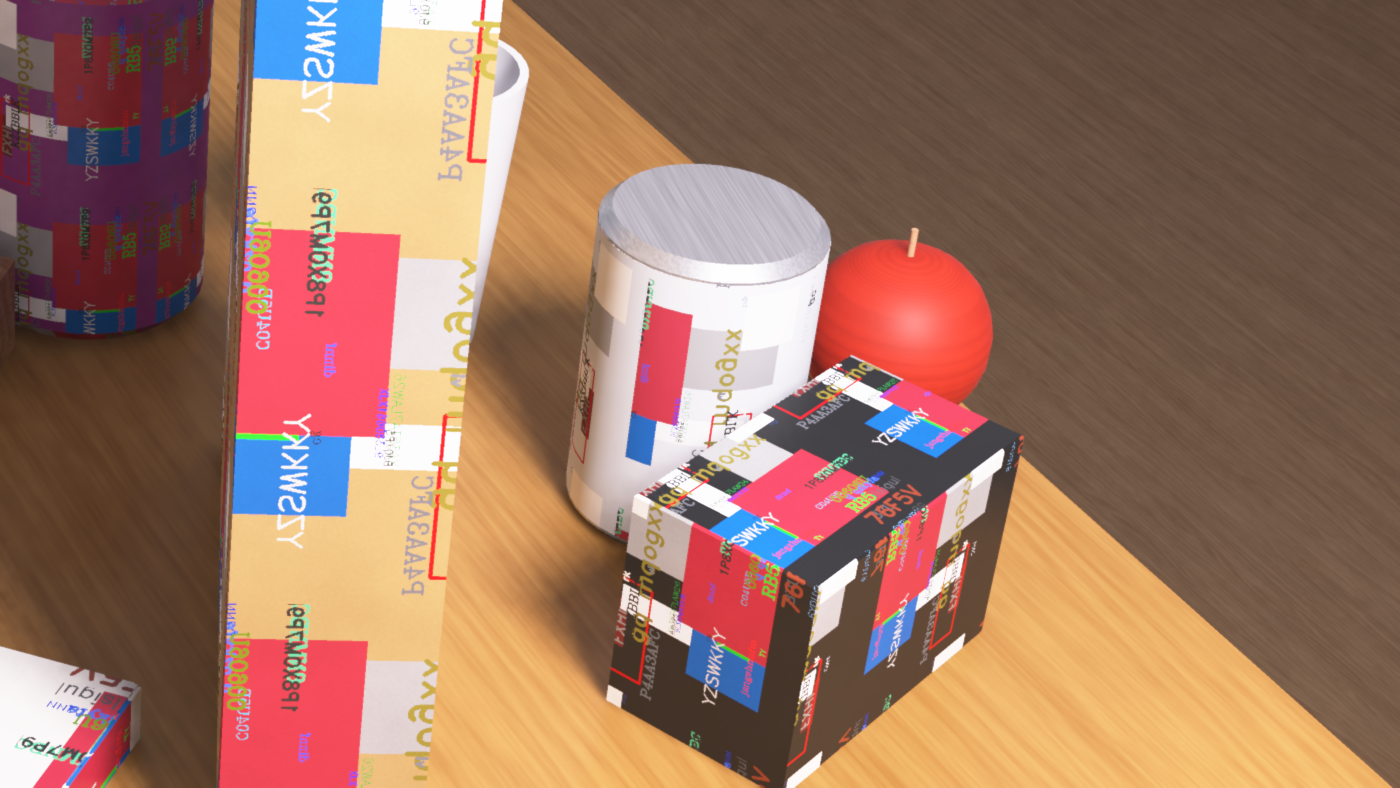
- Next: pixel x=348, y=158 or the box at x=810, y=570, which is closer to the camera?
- In the depth comparison of pixel x=348, y=158 and the box at x=810, y=570, the closer one is pixel x=348, y=158.
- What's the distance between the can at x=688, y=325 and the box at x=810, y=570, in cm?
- The estimated distance from the box at x=810, y=570 to the can at x=688, y=325 is 11.2 centimetres.
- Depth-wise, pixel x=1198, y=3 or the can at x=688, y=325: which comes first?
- The nearer to the camera, of pixel x=1198, y=3 and the can at x=688, y=325, is the can at x=688, y=325.
